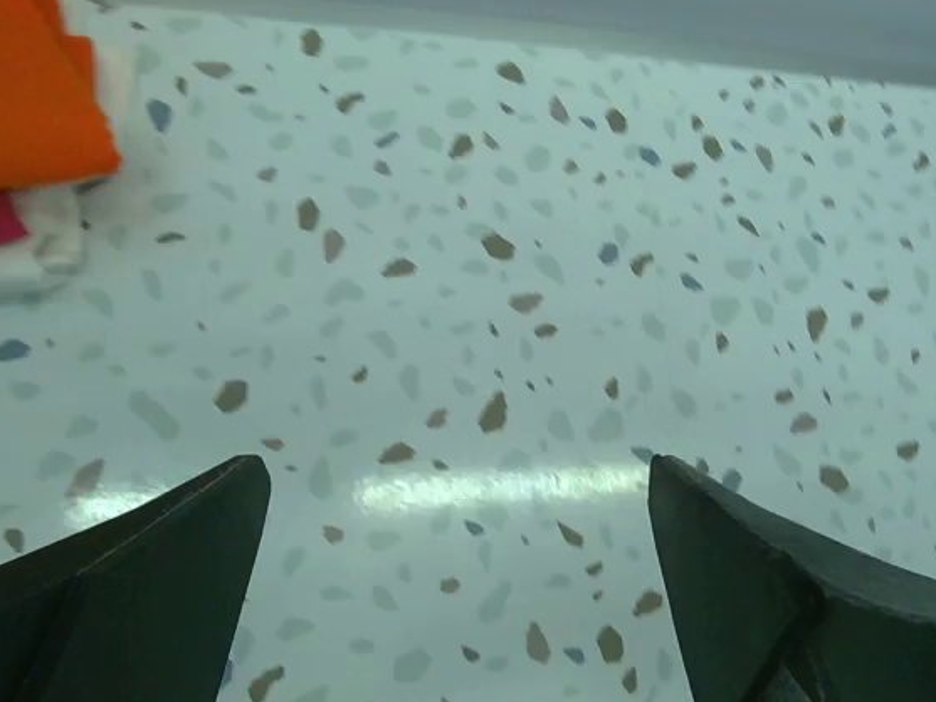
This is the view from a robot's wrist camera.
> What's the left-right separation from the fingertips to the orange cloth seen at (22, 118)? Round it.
left by 20 cm
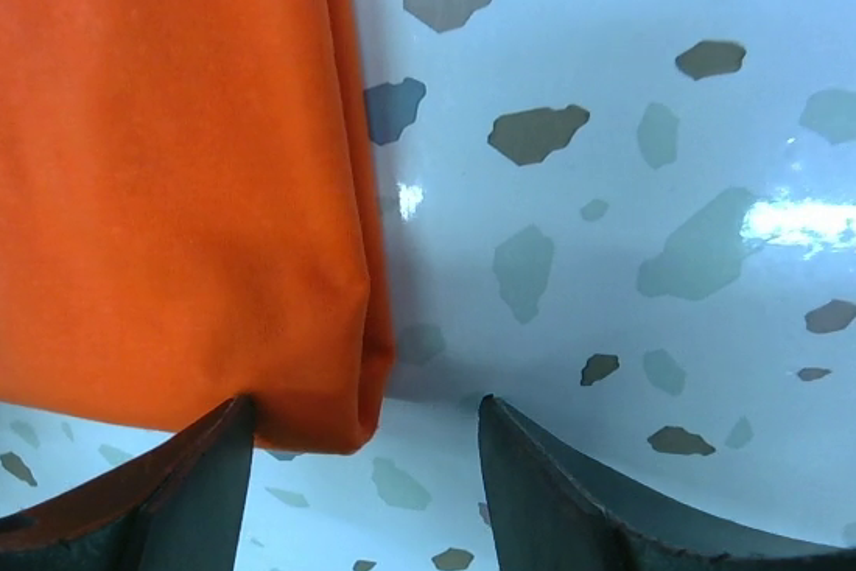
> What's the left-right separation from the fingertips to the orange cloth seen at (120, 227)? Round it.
left by 6 cm
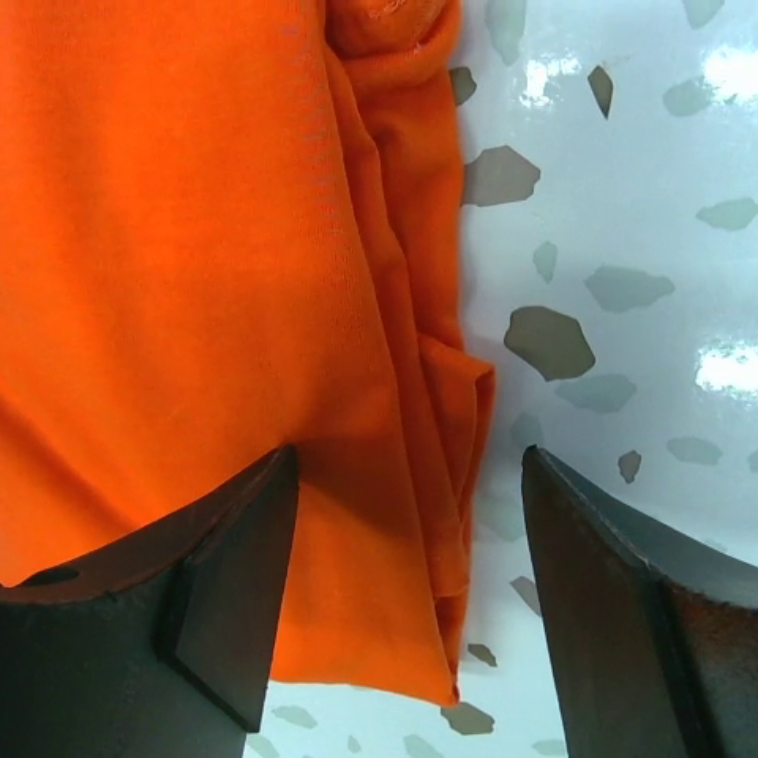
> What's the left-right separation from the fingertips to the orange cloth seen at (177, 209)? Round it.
left by 5 cm
